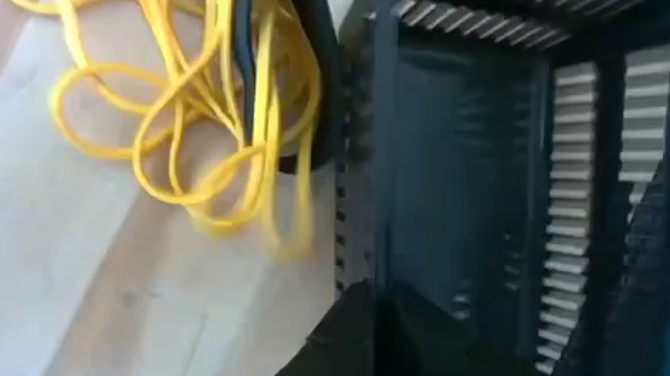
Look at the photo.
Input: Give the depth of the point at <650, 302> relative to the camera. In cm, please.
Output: Depth: 13.6 centimeters.
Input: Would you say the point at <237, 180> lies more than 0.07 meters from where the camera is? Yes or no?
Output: Yes.
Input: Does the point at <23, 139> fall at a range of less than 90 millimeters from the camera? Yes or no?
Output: No.
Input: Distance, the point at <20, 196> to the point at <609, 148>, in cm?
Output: It's about 18.0 centimeters.
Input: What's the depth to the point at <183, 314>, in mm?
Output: About 147 millimeters.
